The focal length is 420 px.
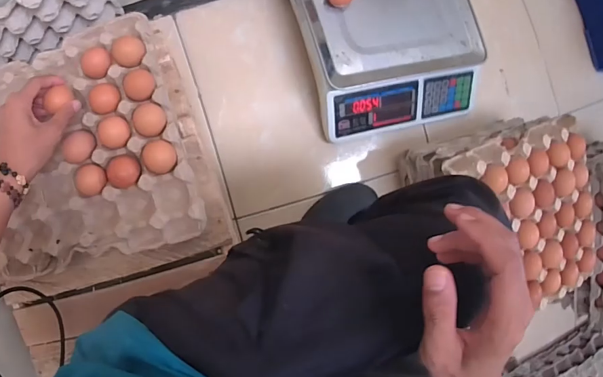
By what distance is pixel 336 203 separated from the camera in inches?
30.02

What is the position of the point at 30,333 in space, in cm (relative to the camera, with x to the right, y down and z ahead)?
(-39.4, 22.8, 50.5)

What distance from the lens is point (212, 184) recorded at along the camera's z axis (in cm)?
53.4

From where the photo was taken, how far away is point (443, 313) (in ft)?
0.80

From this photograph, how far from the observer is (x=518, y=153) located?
57.8cm

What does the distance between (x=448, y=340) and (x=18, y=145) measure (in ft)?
1.42

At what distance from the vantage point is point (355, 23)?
66.3 cm

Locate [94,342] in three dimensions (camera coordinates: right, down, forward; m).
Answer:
(-0.205, 0.162, 0.370)

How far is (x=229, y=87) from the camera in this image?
72.2cm

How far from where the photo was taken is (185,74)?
0.71 meters

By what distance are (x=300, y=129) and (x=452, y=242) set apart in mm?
491

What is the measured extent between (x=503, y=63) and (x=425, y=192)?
618mm

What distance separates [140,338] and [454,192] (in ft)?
1.07

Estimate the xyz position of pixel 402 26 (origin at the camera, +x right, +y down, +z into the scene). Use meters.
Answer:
(0.190, -0.269, 0.672)

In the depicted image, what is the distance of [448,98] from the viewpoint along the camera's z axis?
0.75m

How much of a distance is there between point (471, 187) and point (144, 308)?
0.35m

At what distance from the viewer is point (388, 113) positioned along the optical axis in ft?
2.41

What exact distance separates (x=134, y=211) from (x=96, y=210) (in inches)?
2.00
